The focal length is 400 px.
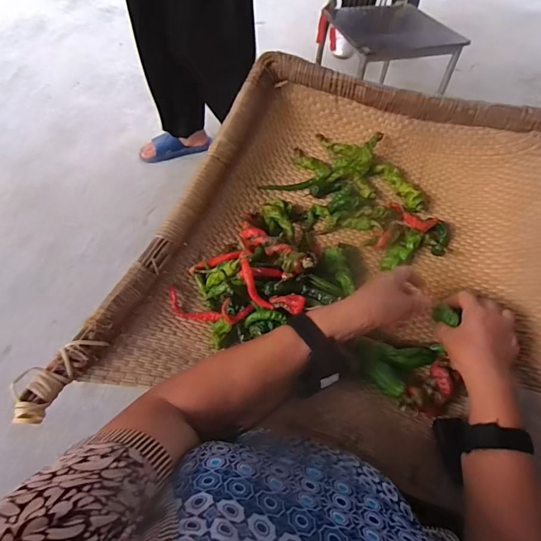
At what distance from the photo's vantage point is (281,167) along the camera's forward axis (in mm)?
731

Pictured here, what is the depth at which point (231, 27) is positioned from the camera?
97.7 centimetres

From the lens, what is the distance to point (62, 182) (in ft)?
4.592

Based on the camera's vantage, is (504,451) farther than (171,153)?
No

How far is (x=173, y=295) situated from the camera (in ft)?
1.884

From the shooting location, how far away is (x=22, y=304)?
1053mm

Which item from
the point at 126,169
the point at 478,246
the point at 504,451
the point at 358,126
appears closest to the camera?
the point at 504,451

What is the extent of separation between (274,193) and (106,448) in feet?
1.712

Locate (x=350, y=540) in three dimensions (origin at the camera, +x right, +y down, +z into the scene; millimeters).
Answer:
(55, 187, 274)

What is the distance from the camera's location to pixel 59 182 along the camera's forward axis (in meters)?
1.396

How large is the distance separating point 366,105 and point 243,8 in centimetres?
51.1

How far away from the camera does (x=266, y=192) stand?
70.9cm

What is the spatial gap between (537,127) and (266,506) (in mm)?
695

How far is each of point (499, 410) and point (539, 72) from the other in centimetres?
230.8

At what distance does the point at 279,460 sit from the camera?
1.106 ft

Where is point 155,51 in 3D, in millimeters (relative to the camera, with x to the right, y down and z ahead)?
(-319, -605, 1094)

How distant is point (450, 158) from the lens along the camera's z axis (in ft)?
2.389

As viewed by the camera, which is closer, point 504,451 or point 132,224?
point 504,451

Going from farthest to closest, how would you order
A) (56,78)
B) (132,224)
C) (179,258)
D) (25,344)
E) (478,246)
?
1. (56,78)
2. (132,224)
3. (25,344)
4. (478,246)
5. (179,258)

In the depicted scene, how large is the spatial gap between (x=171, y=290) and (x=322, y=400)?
0.855ft

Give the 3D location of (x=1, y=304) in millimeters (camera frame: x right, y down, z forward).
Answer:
(-713, 89, 1049)

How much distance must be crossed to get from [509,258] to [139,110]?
1.526 m

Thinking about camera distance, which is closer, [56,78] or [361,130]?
[361,130]
